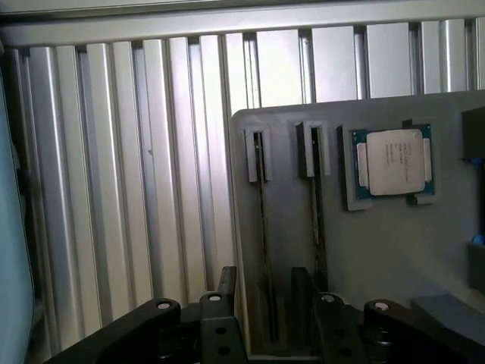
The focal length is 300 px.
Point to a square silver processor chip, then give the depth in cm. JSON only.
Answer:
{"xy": [394, 161], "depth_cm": 19.5}

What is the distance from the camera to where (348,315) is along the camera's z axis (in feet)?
0.31

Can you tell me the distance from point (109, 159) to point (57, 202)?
0.165ft

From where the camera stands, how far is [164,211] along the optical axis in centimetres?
22.0

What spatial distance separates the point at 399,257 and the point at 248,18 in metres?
0.20

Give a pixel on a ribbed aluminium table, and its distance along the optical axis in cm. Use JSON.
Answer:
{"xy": [113, 189], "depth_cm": 22.0}

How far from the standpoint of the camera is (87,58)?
21.9cm

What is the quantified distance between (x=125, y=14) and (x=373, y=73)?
0.19 meters

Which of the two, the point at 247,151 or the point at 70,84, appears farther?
the point at 70,84

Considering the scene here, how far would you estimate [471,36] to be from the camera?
0.712 ft

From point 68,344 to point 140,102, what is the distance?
0.19 meters

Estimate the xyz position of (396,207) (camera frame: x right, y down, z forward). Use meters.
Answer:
(0.110, 0.016, 0.210)

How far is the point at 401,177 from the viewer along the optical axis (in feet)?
0.64

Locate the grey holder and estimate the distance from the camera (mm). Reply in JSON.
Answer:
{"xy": [379, 258], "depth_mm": 212}

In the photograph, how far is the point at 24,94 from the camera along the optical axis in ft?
0.71

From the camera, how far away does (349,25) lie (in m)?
0.21

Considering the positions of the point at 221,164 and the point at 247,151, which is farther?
the point at 221,164

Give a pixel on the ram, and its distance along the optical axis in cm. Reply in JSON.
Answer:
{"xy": [263, 228], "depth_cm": 20.9}

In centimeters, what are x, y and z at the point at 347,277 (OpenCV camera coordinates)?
(7.5, 6.6, 21.2)

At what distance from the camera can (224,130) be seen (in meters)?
0.22

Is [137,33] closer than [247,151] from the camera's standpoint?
No
